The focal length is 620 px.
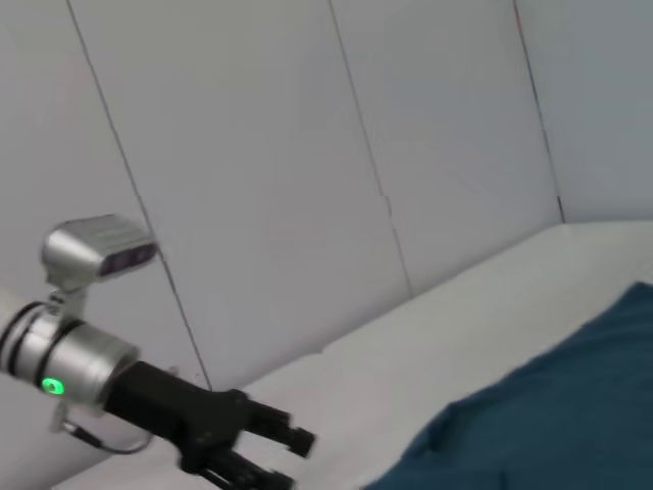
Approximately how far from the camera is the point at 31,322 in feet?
1.564

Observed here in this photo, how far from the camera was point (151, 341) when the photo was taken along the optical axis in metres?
0.816

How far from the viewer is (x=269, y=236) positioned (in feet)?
2.923

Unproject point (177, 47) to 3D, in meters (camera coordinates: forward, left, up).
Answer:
(0.812, 0.204, 0.260)

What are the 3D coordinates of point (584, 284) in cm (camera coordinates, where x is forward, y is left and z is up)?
(84.9, -34.2, -5.2)

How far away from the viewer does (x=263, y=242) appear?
88.6 cm

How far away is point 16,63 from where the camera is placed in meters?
0.721

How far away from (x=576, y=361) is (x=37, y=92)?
0.676 metres

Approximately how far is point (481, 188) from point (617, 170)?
0.221 m

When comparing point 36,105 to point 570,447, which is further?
point 36,105

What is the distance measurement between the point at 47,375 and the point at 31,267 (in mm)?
312

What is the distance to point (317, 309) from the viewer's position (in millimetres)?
941

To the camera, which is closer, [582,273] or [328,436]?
[328,436]

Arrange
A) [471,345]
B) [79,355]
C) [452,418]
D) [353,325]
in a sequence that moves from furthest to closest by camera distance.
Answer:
1. [353,325]
2. [471,345]
3. [452,418]
4. [79,355]

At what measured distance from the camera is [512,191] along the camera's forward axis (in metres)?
1.123

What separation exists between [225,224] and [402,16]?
0.439 meters

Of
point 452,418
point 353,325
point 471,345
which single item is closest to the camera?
point 452,418

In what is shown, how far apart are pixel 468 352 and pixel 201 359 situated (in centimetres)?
36.1

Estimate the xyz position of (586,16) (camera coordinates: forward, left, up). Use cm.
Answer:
(99.2, -40.2, 36.5)

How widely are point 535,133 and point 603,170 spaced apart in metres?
0.143

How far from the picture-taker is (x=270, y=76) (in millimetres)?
878

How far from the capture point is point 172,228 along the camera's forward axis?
2.689 ft

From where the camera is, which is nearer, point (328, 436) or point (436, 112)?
point (328, 436)
